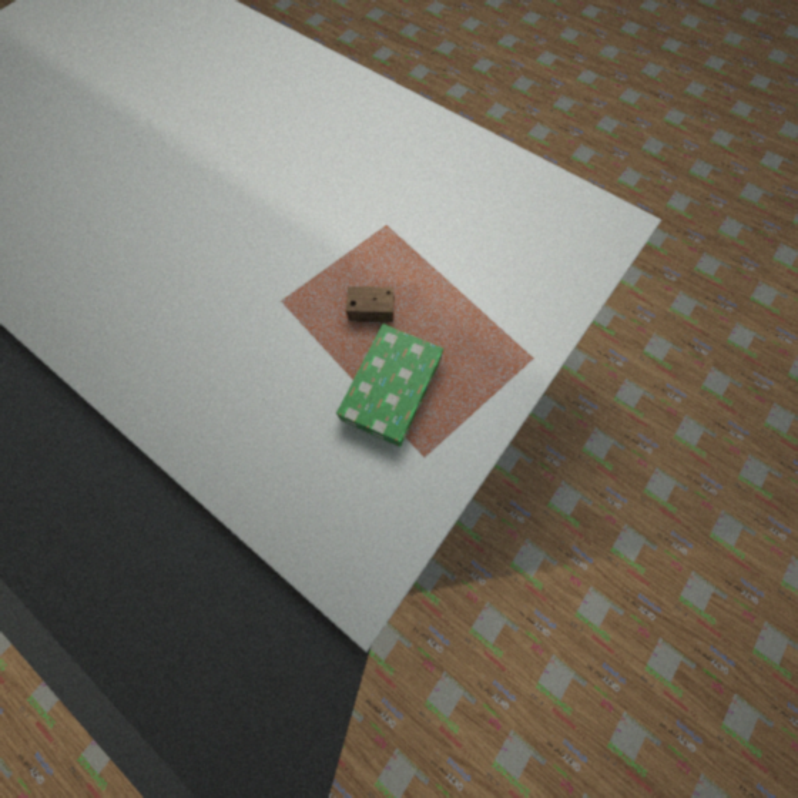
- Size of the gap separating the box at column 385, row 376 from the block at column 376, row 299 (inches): 1.2
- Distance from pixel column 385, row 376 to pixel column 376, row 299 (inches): 6.7
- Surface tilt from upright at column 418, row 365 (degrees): 90
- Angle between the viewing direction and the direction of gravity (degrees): 18
